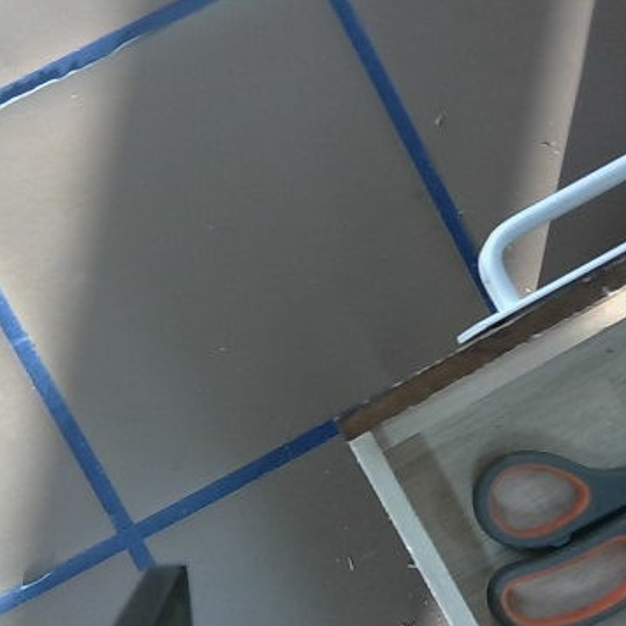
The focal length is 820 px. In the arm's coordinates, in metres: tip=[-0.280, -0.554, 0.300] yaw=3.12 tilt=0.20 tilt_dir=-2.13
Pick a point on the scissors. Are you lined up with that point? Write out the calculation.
Scissors: at (537, 498)
Spot straight below the gripper: (376, 462)
Error right in the image ≈ 0.074 m
Error up in the image ≈ -0.023 m
Image right, in the arm's axes = (cos(yaw), sin(yaw)) = (cos(3.12), sin(3.12)) = (-1.000, 0.022)
Image up, in the arm's axes = (-sin(yaw), cos(yaw)) = (-0.022, -1.000)
Move = error right * image right + error up * image up = 0.074 * (-1.000, 0.022) + (-0.023) * (-0.022, -1.000) = (-0.073, 0.025) m
New position = tip + move = (-0.280, -0.554) + (-0.073, 0.025) = (-0.353, -0.529) m
Length of the move = sqrt((-0.073)^2 + 0.025^2) = 0.077 m
Lined up (within 0.02 m)? 0.077 >= 0.02, so no
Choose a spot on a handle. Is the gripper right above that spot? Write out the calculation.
Handle: at (561, 593)
Spot straight below the gripper: (376, 462)
Error right in the image ≈ 0.082 m
Error up in the image ≈ -0.064 m
Image right, in the arm's axes = (cos(yaw), sin(yaw)) = (cos(3.12), sin(3.12)) = (-1.000, 0.022)
Image up, in the arm's axes = (-sin(yaw), cos(yaw)) = (-0.022, -1.000)
Move = error right * image right + error up * image up = 0.082 * (-1.000, 0.022) + (-0.064) * (-0.022, -1.000) = (-0.081, 0.066) m
New position = tip + move = (-0.280, -0.554) + (-0.081, 0.066) = (-0.361, -0.488) m
Length of the move = sqrt((-0.081)^2 + 0.066^2) = 0.104 m
Lined up (within 0.02 m)? 0.104 >= 0.02, so no
